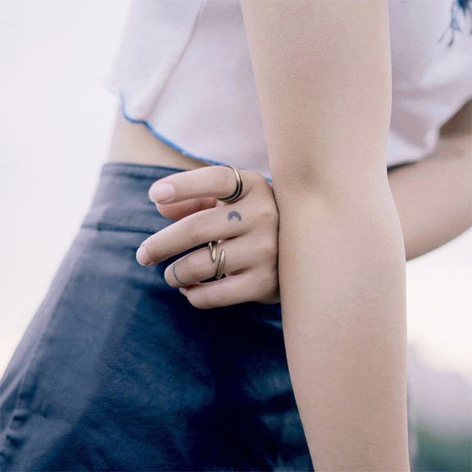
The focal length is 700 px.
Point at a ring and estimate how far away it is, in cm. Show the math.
Location: (238, 185)
Endpoints: (232, 201), (236, 167)
Apparent span = √((236 - 232)² + (201 - 167)²) = 34 px
Physical span ≈ 2.0 cm
Distance from the camera = focal length · physical span / apparent span = 700 · 2.0 / 34 = 41.2 cm
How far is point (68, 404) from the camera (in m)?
0.425
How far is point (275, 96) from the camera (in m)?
0.373
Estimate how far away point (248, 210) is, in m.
0.411
